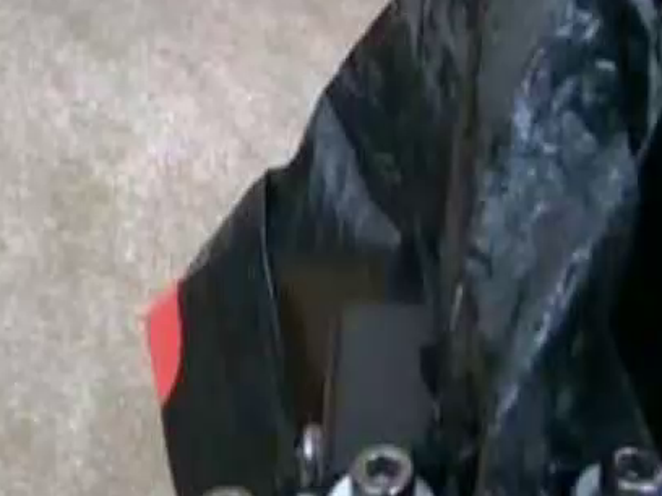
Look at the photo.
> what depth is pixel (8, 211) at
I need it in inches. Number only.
22.1
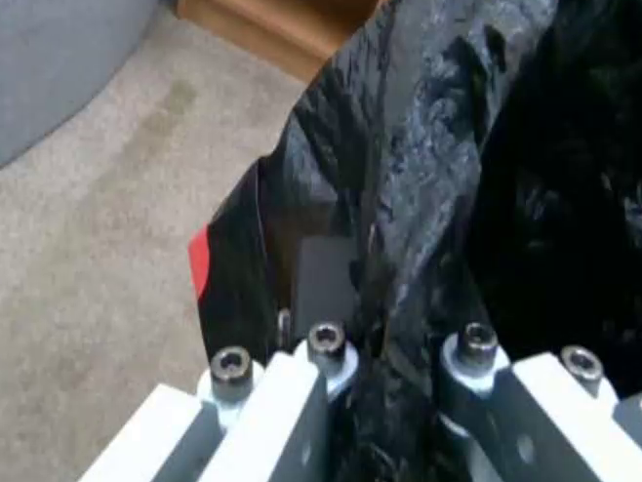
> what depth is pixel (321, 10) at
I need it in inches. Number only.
43.9
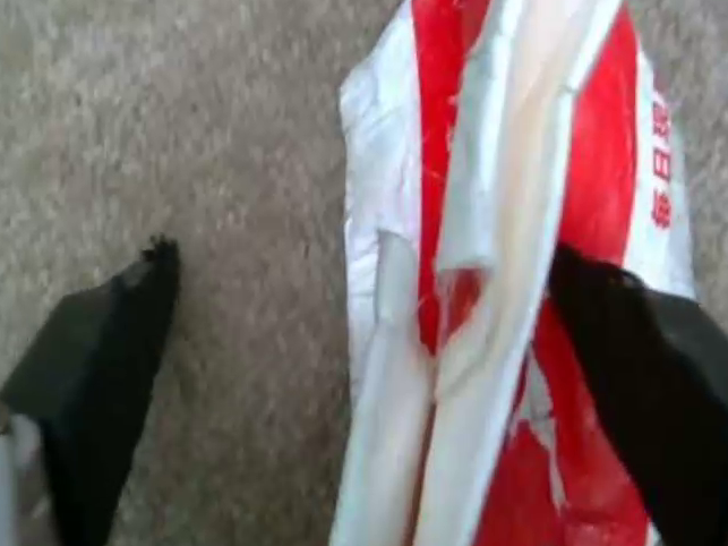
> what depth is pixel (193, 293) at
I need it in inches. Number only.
5.0
